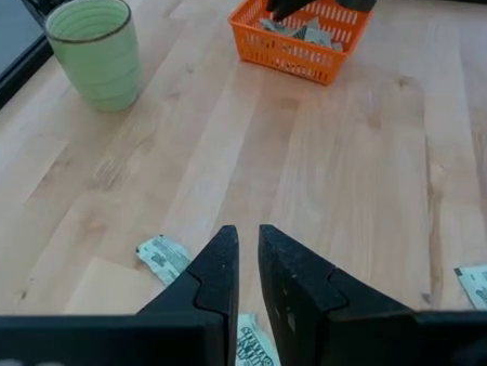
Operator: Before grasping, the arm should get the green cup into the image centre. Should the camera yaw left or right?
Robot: left
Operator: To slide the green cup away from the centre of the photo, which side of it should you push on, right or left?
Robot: right
